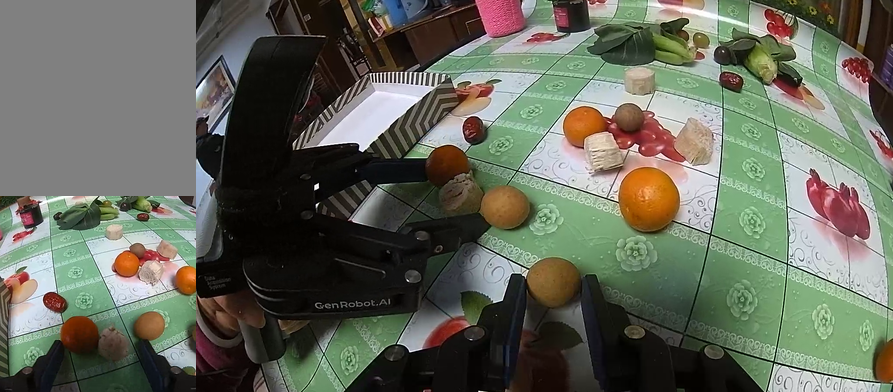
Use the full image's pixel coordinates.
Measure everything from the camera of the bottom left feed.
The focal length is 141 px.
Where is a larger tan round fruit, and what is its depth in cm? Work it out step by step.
Location: (149, 325)
Endpoints: (143, 339), (156, 311)
Span in pixels = √((156 - 143)² + (339 - 311)²) = 31 px
Real span ≈ 2.7 cm
Depth = focal length × real span / span in pixels = 141 × 2.7 / 31 = 12.3 cm
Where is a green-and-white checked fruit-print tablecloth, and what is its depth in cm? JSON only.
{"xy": [82, 269], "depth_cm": 18.3}
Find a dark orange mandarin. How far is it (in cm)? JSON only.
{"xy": [79, 334], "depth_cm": 10.4}
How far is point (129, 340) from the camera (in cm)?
12.8
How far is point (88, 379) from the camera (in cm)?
10.9
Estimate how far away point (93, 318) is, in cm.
14.3
